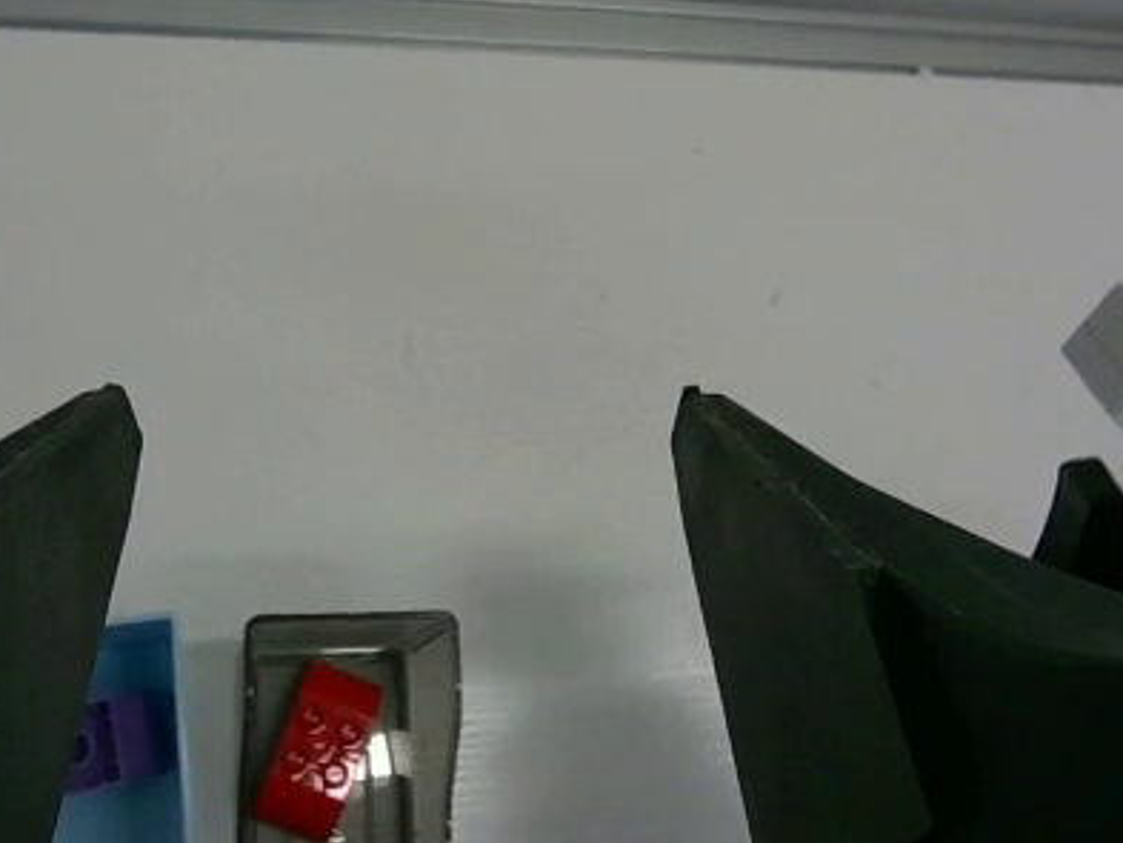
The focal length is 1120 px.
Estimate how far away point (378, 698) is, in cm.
45.2
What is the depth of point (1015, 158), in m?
0.701
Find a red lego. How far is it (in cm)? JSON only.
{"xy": [315, 770], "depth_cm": 42.9}
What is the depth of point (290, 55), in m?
0.592
